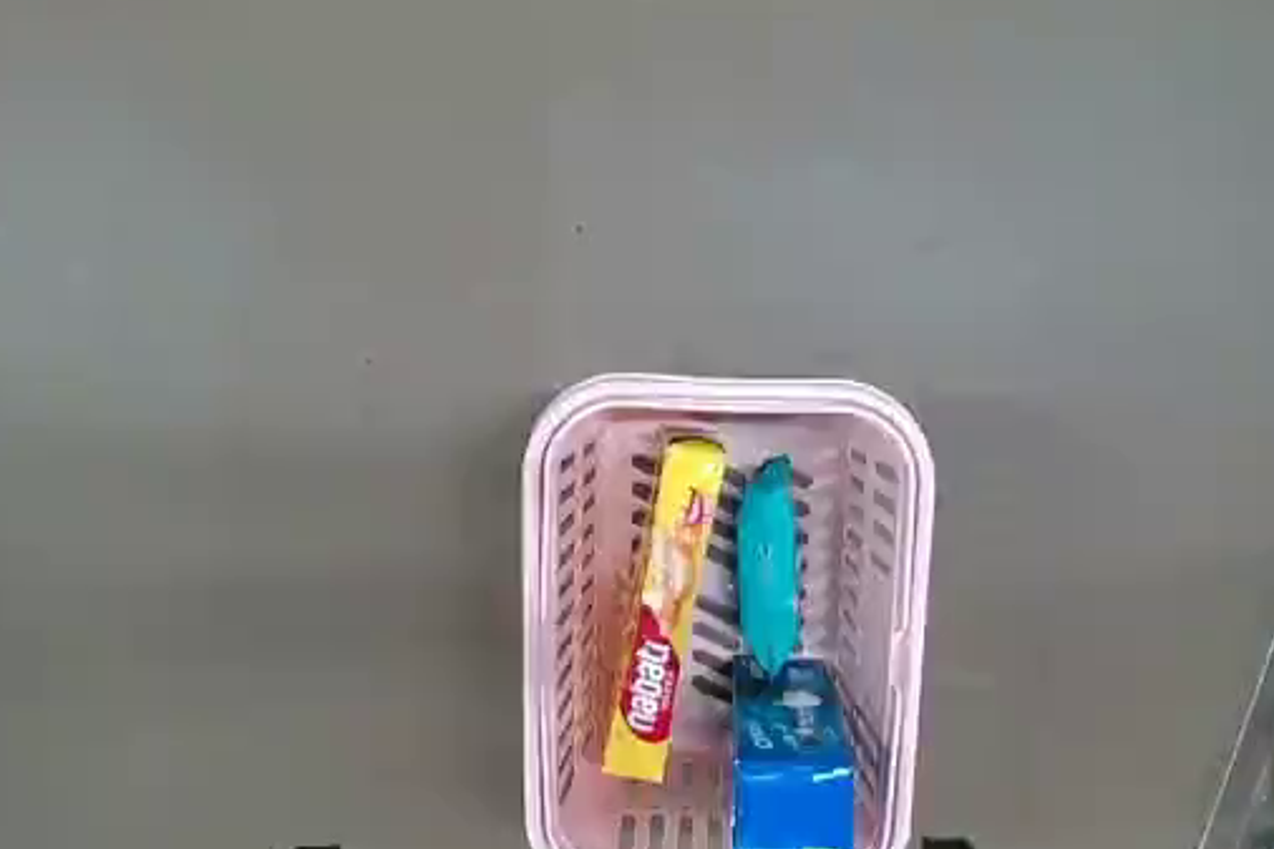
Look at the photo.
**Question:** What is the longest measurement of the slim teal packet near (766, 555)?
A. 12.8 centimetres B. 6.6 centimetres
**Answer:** A. 12.8 centimetres

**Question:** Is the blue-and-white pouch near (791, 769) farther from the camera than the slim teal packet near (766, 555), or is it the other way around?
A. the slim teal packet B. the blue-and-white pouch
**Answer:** A. the slim teal packet

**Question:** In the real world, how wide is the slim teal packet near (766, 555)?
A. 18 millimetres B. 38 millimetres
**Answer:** B. 38 millimetres

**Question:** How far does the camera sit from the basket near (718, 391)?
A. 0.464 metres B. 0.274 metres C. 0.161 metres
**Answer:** A. 0.464 metres

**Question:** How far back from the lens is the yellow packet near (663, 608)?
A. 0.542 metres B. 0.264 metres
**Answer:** A. 0.542 metres

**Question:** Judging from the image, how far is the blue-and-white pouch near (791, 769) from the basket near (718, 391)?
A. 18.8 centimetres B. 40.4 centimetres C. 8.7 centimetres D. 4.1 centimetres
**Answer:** A. 18.8 centimetres

